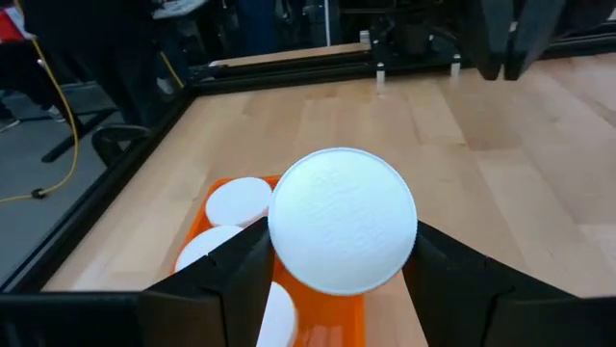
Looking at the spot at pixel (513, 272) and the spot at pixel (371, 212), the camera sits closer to the spot at pixel (513, 272).
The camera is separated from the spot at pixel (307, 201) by 10 centimeters.
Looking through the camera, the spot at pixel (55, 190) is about 188 centimeters away.
